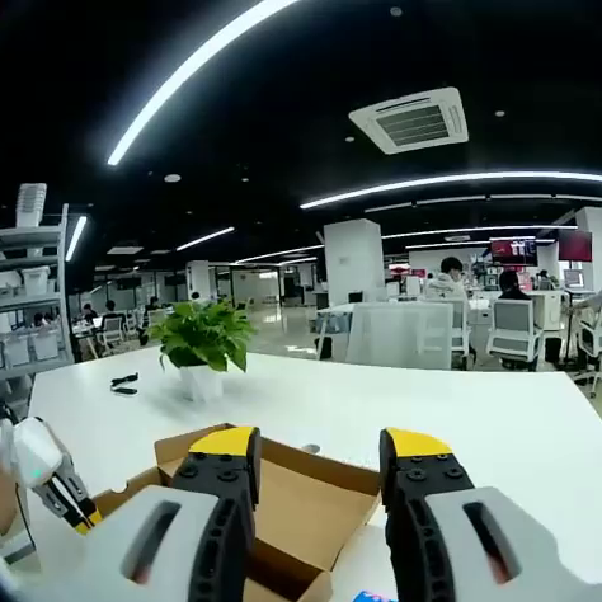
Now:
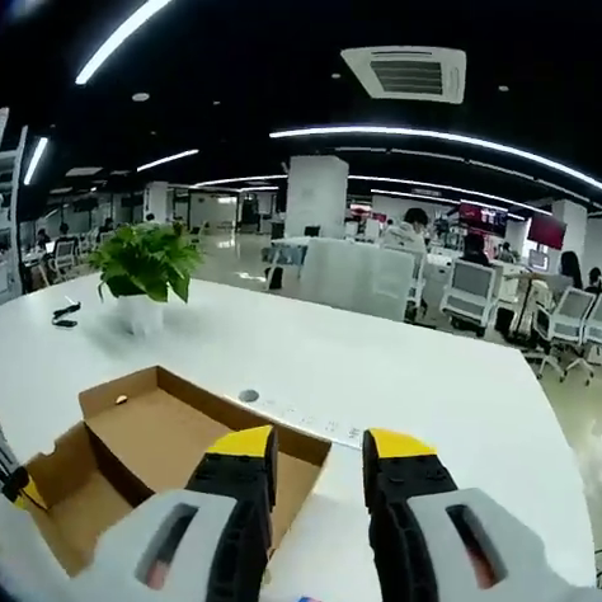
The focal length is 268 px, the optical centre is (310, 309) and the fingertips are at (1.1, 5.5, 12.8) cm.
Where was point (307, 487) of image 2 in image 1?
[363, 514]
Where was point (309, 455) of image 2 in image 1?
[361, 485]
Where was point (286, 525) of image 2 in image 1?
[340, 545]
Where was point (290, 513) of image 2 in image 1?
[345, 535]
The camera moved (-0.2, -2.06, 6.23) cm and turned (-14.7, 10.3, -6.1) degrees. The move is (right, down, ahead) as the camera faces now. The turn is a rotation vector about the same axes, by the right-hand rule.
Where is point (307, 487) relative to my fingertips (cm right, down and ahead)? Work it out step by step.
Same point in image 1: (363, 514)
Lens distortion: too large to triangulate
Estimated depth ≈ 24.9 cm
Right of the camera ≈ -0.3 cm
Down from the camera ≈ 19.7 cm
From the fingertips = (right, down, depth) - fingertips = (-0.3, 19.7, 24.9) - (1.1, 5.5, 12.8) = (-1.4, 14.2, 12.1) cm
Would the fingertips close on that exact spot? no
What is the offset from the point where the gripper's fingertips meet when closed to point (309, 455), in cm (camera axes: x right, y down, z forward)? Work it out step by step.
Same point in image 1: (361, 485)
Lens distortion: too large to triangulate
Estimated depth ≈ 29.0 cm
Right of the camera ≈ -0.1 cm
Down from the camera ≈ 17.7 cm
From the fingertips = (right, down, depth) - fingertips = (-0.1, 17.7, 29.0) - (1.1, 5.5, 12.8) = (-1.2, 12.2, 16.2) cm
Would the fingertips close on that exact spot? no
